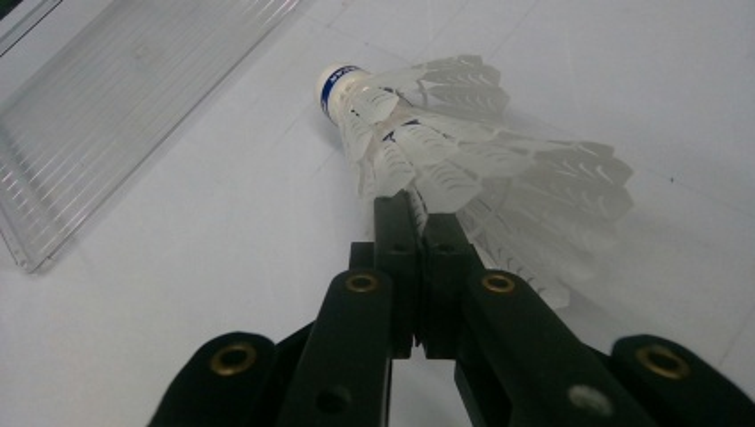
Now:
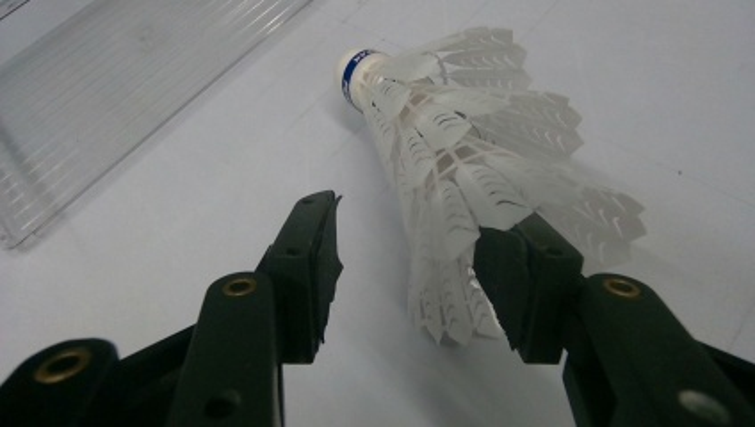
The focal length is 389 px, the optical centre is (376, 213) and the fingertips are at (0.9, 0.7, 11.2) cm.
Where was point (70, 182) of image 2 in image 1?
[78, 206]
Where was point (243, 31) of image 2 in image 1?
[231, 42]
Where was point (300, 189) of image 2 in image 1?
[286, 208]
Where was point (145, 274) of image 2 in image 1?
[147, 297]
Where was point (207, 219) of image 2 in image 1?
[201, 241]
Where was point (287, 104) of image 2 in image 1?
[273, 119]
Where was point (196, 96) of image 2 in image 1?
[189, 114]
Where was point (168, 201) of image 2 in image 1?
[166, 223]
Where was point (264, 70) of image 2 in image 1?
[251, 83]
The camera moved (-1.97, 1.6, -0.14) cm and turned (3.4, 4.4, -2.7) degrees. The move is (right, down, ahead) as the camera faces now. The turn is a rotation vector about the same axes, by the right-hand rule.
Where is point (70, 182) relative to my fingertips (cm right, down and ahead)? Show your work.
Match in image 1: (78, 206)
Lens distortion: small
Without the rotation = (78, 206) rotated by (-3.4, -4.4, 2.7) degrees = (28, 214)
Disparity in x = 28 - 70 = -42 px
Pixels from centre = 28 - 376 = -348 px
Depth = (focal length * move right - pixels from centre * move ahead) / disparity = (389 * (-1.97) - (-348) * (-0.14)) / (-42) = (-766.33 - 48.72) / (-42) = -815.05 / (-42) = 19.4 cm
Right of the camera ~ -15.5 cm
Down from the camera ~ -1.6 cm
From the fingertips = (right, down, depth) - fingertips = (-15.5, -1.6, 19.4) - (0.9, 0.7, 11.2) = (-16.4, -2.3, 8.2) cm
Is that point where the fingertips would close? no
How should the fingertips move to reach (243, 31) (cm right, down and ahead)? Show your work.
Match in image 1: (231, 42)
Lens distortion: small
Without the rotation = (231, 42) rotated by (-3.4, -4.4, 2.7) degrees = (208, 57)
Disparity in x = 208 - 243 = -35 px
Pixels from centre = 208 - 376 = -168 px
Depth = (focal length * move right - pixels from centre * move ahead) / disparity = (389 * (-1.97) - (-168) * (-0.14)) / (-35) = (-766.33 - 23.52) / (-35) = -789.85 / (-35) = 22.6 cm
Right of the camera ~ -7.9 cm
Down from the camera ~ -10.7 cm
From the fingertips = (right, down, depth) - fingertips = (-7.9, -10.7, 22.6) - (0.9, 0.7, 11.2) = (-8.8, -11.4, 11.4) cm
Is that point where the fingertips would close? no
